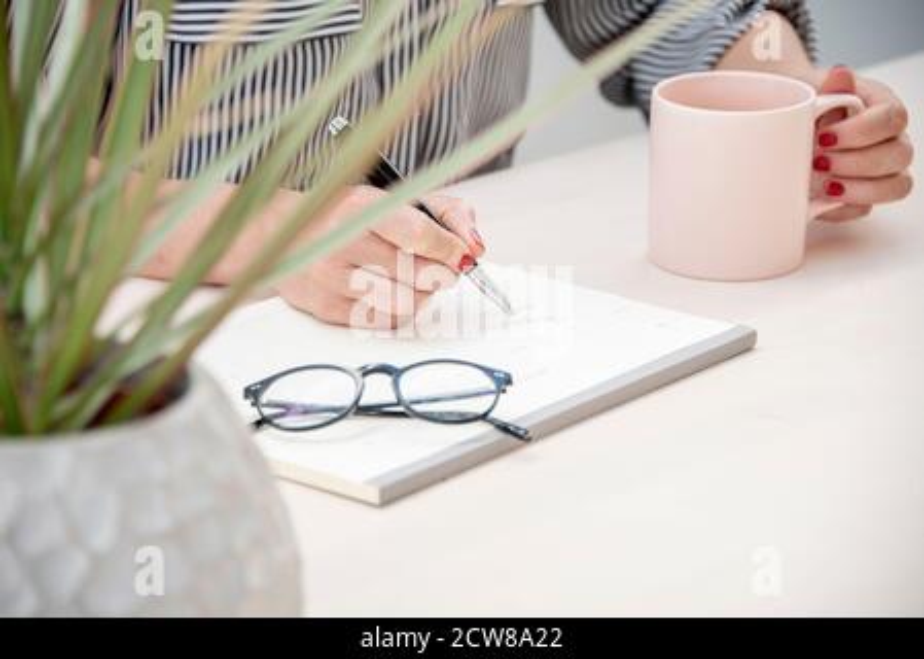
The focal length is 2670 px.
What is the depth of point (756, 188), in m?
1.463
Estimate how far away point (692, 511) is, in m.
1.210
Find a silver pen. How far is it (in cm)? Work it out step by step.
Pixel: (392, 178)
Opposite edges: (334, 118), (511, 314)
Size in the image = √((511 - 334)² + (314 - 118)²) = 264 px
True size ≈ 14.1 cm
Distance = focal length × true size / size in the image = 2670 × 14.1 / 264 = 142.6 cm
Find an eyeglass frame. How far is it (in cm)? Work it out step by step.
Pixel: (396, 390)
Opposite edges: (243, 392), (499, 398)
Size in the image = √((499 - 243)² + (398 - 392)²) = 256 px
True size ≈ 12.3 cm
Distance = focal length × true size / size in the image = 2670 × 12.3 / 256 = 128.3 cm
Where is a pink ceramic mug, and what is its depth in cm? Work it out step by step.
Pixel: (733, 174)
Opposite edges: (708, 279), (756, 73)
Size in the image = √((756 - 708)² + (279 - 73)²) = 212 px
True size ≈ 11.7 cm
Distance = focal length × true size / size in the image = 2670 × 11.7 / 212 = 147.4 cm
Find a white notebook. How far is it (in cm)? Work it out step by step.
Pixel: (466, 326)
Opposite edges: (239, 408), (754, 334)
Size in the image = √((754 - 239)² + (408 - 334)²) = 520 px
True size ≈ 26.3 cm
Distance = focal length × true size / size in the image = 2670 × 26.3 / 520 = 135.0 cm
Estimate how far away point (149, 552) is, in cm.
96.3
